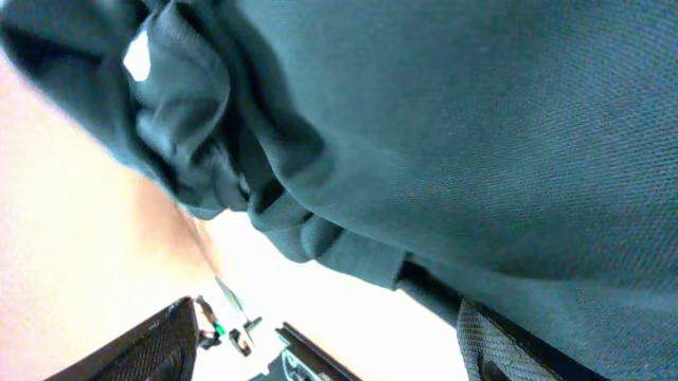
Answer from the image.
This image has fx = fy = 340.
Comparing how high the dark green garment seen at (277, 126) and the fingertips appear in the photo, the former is higher.
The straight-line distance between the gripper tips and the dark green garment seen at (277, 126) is 3.7 inches.
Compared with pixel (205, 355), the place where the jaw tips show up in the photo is higher.
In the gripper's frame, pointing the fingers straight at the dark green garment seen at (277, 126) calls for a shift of 1.1 inches left and 1.3 inches up.
